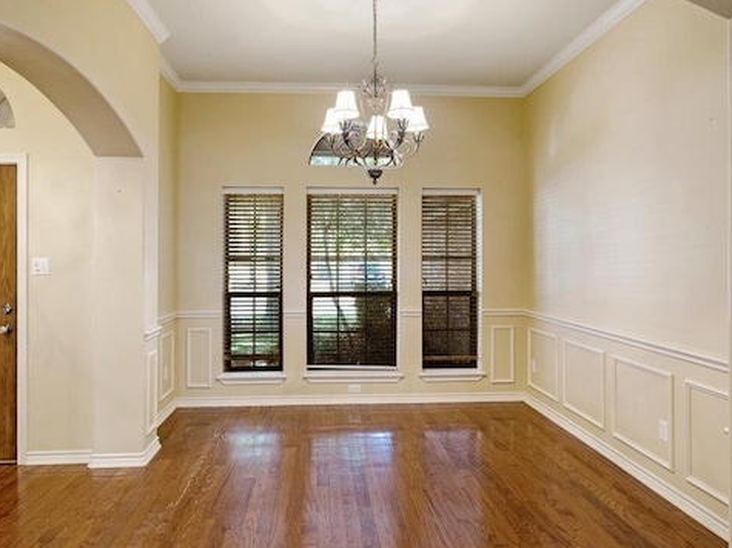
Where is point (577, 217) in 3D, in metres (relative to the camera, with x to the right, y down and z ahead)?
(1.70, -0.46, 4.32)

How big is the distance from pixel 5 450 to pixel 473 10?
443 centimetres

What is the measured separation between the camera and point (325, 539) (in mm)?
2681

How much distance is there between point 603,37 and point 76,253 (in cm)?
407

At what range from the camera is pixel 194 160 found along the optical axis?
5.06m

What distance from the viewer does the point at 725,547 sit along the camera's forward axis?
2663 mm

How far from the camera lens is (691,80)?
3.00m

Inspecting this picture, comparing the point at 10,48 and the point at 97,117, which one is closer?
the point at 10,48

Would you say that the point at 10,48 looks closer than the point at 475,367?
Yes

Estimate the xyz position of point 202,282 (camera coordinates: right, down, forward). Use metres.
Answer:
(-1.60, 0.08, 5.10)

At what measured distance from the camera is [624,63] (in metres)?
3.63

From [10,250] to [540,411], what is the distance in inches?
179

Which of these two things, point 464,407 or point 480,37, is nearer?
point 480,37

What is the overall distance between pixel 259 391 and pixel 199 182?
2130 millimetres

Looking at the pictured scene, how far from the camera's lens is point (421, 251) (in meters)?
5.34

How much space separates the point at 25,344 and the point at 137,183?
1.34 meters

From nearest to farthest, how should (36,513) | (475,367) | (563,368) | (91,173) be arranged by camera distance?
(36,513)
(91,173)
(563,368)
(475,367)

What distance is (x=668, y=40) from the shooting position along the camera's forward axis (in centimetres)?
317

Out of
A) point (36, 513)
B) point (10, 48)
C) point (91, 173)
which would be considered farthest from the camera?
point (91, 173)

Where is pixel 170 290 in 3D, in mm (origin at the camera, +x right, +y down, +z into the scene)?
(-1822, 148, 4850)

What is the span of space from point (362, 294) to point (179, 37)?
2819 millimetres

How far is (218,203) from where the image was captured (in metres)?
5.10

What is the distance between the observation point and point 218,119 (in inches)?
200
